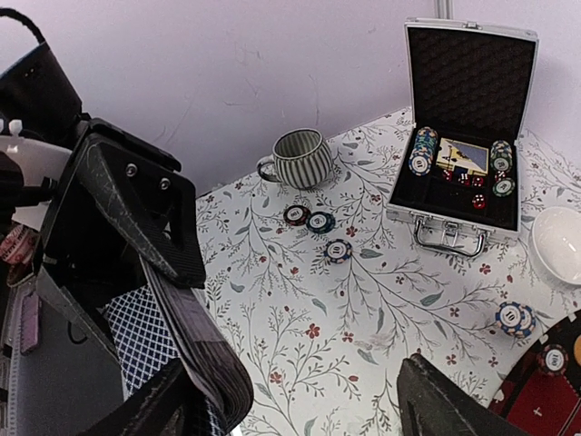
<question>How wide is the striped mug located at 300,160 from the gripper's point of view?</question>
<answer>about 124 mm</answer>
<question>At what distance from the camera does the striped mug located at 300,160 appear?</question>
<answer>about 488 mm</answer>
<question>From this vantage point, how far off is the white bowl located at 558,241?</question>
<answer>about 317 mm</answer>
